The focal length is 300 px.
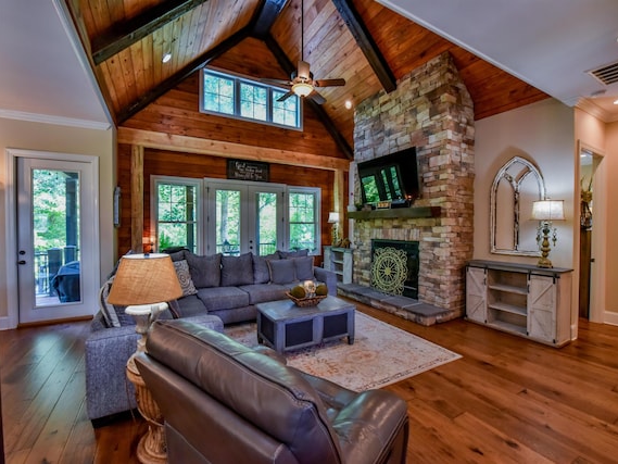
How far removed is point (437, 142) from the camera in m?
4.47

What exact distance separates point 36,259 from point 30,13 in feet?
10.8

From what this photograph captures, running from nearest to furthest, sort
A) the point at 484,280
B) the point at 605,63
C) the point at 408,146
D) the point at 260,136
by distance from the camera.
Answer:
the point at 605,63
the point at 484,280
the point at 408,146
the point at 260,136

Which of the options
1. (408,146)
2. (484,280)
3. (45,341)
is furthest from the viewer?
(408,146)

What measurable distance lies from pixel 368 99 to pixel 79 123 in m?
4.72

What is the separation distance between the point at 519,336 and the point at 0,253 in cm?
665

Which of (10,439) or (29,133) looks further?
(29,133)

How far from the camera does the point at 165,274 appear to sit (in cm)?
174

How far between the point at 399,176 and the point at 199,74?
424cm

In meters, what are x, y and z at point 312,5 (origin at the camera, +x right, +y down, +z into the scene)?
(0.05, -3.73, 5.00)

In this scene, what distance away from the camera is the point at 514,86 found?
13.1 ft

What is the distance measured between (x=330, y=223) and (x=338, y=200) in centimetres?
62

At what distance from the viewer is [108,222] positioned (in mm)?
4506

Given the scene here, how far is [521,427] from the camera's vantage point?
6.84 ft

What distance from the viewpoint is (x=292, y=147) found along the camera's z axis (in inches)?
268

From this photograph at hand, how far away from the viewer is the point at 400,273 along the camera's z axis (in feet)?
16.7

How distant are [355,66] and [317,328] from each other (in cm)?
469

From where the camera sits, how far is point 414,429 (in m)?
2.05

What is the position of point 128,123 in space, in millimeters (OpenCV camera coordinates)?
(-3074, -1855, 5181)

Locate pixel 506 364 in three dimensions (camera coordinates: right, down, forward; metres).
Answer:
(1.97, 1.32, 3.02)

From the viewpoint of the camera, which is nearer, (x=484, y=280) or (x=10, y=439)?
(x=10, y=439)

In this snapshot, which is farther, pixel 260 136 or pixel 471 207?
pixel 260 136

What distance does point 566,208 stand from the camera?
367 centimetres
